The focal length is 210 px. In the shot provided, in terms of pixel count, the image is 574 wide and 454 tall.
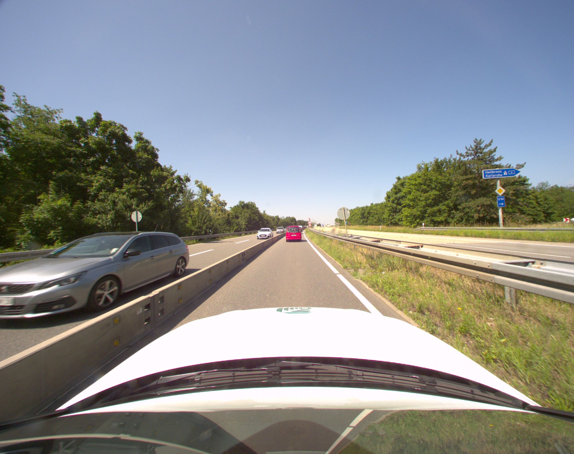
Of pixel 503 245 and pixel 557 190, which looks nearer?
pixel 503 245

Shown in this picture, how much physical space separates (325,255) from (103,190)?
18659 mm

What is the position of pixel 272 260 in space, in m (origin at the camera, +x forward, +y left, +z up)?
(10.10, 0.86, -1.60)

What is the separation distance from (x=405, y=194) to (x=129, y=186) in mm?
38898

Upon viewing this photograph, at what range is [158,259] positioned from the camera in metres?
5.73

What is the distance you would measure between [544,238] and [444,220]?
69.5 feet

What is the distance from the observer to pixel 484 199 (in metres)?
27.1

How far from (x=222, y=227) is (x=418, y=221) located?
35.8m

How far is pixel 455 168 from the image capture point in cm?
3116

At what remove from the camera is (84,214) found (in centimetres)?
1850

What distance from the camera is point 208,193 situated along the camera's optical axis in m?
36.9

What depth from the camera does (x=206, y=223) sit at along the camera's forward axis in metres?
32.1

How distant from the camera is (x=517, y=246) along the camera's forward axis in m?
10.1

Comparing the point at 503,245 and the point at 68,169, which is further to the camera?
the point at 68,169

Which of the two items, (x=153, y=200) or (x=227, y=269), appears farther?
(x=153, y=200)

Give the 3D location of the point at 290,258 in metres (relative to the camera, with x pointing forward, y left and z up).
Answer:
(10.59, 0.03, -1.59)

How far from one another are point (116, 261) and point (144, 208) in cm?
1633

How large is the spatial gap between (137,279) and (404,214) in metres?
38.3

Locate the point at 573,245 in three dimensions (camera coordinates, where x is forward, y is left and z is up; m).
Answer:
(9.63, -12.65, -0.89)

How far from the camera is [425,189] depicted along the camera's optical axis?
3301 centimetres

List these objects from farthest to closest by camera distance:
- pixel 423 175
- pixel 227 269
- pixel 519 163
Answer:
1. pixel 423 175
2. pixel 519 163
3. pixel 227 269

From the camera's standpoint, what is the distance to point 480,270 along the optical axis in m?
3.26

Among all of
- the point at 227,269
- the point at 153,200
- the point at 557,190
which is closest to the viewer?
the point at 227,269
